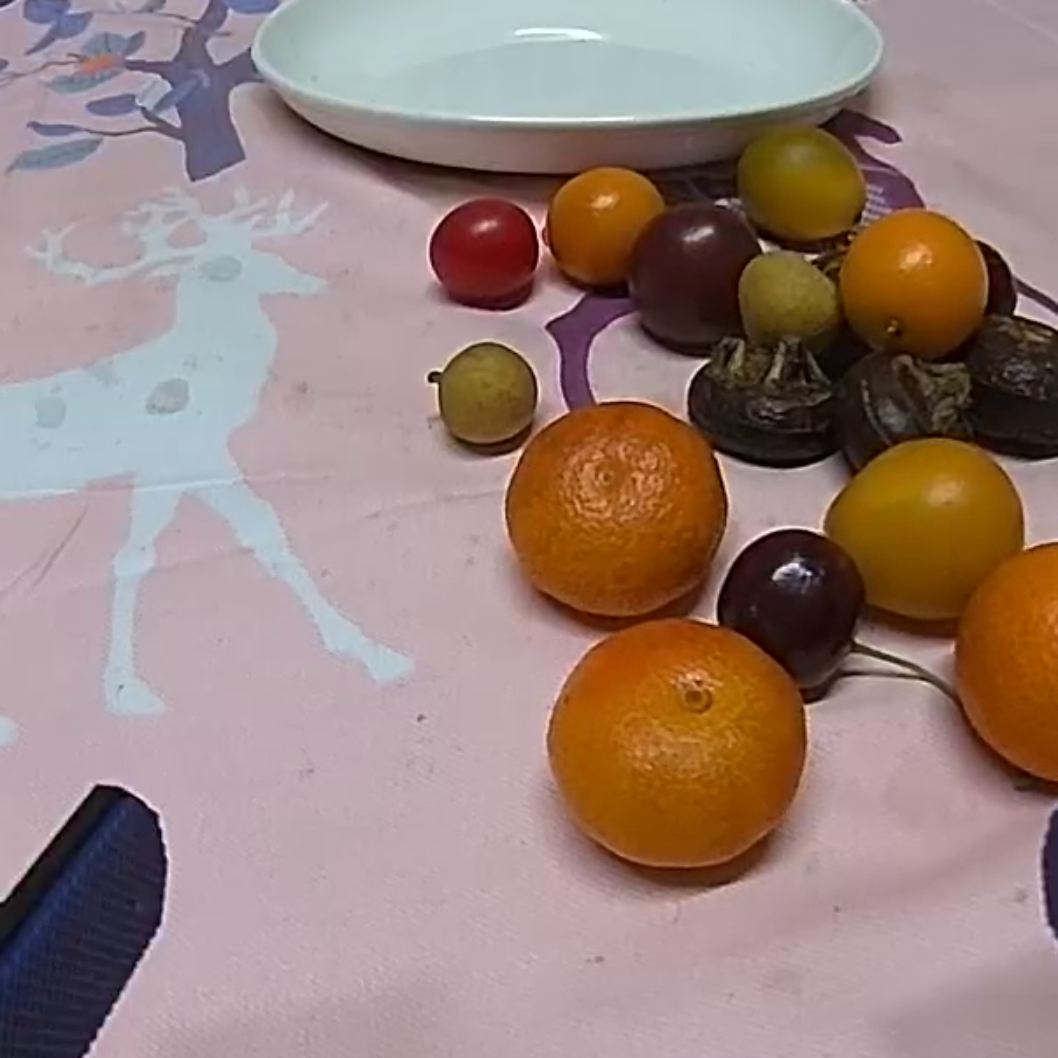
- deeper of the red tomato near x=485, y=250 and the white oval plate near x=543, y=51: The white oval plate.
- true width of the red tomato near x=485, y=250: 31 mm.
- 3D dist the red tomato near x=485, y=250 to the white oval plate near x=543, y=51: 202 mm.
